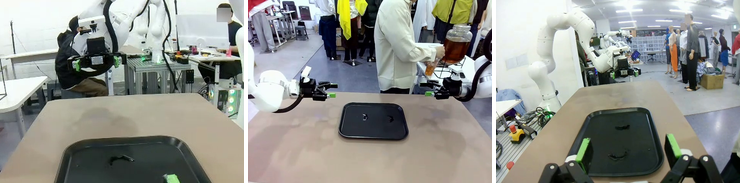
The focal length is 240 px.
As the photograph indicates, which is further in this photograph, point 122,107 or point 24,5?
point 24,5

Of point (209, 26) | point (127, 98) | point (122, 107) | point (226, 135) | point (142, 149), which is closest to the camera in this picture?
point (142, 149)

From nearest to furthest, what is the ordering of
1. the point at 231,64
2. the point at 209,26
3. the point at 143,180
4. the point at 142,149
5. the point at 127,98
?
the point at 143,180, the point at 142,149, the point at 127,98, the point at 209,26, the point at 231,64

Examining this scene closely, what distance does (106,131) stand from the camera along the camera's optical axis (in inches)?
23.60

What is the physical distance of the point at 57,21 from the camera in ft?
12.46

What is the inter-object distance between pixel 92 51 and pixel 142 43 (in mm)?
2469

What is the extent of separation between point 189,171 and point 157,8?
6.984ft

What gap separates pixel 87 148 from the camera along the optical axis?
1.690 ft

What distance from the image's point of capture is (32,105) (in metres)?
3.30

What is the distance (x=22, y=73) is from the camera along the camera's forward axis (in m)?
3.61

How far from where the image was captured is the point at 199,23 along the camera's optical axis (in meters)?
2.36

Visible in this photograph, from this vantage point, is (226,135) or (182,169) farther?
(226,135)

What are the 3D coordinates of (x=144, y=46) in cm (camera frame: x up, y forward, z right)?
(58.1, 301.2, 29.1)

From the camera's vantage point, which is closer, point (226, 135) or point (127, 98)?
point (226, 135)

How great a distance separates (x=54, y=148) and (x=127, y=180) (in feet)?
0.68

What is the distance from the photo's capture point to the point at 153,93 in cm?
265.6

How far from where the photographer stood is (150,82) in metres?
2.63

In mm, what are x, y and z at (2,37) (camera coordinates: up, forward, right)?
(1011, 3752, -2080)

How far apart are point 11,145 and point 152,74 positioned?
1.73 metres

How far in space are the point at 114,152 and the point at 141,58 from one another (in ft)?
7.61

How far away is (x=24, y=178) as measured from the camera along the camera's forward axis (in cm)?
40.3

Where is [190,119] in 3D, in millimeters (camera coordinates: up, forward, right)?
(-77, 660, 198)

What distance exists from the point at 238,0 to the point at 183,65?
69.81 inches
